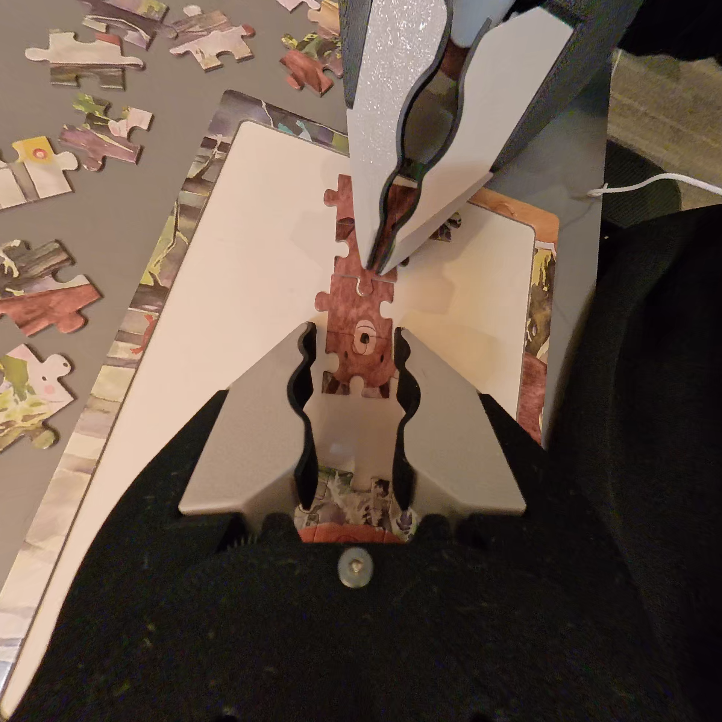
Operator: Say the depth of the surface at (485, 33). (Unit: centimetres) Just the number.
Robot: 9.5
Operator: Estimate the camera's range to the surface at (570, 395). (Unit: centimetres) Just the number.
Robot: 17.2
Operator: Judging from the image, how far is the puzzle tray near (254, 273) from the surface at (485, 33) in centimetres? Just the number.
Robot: 12.4
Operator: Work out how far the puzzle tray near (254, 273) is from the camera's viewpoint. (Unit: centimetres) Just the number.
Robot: 15.2
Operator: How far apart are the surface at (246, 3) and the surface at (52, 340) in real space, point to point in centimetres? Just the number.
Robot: 22.2
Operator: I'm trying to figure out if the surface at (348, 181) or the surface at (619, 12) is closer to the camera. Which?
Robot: surface at (619, 12)
